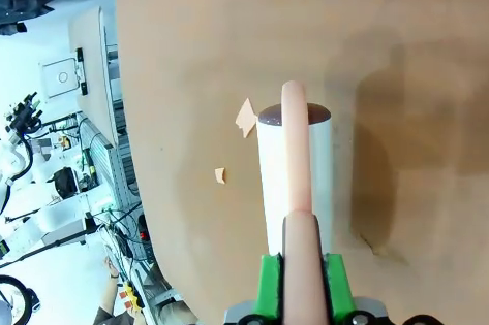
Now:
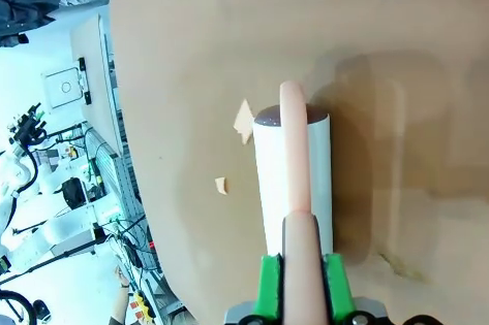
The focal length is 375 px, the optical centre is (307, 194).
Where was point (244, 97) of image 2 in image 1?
[246, 95]
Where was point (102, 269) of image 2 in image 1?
[92, 259]
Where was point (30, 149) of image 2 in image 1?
[25, 137]
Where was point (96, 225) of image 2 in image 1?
[89, 214]
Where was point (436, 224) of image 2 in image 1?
[412, 211]
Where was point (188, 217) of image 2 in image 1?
[186, 205]
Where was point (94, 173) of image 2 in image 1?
[87, 163]
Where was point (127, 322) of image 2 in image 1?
[115, 312]
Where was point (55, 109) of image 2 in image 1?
[51, 99]
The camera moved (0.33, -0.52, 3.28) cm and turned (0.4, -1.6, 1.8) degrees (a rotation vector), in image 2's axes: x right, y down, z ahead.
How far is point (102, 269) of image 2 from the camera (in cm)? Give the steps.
Match in image 1: (92, 259)
Lens distortion: too large to triangulate
Depth ≈ 331.9 cm
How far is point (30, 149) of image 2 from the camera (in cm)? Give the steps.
Match in image 1: (25, 137)
Lens distortion: too large to triangulate
Depth ≈ 137.4 cm
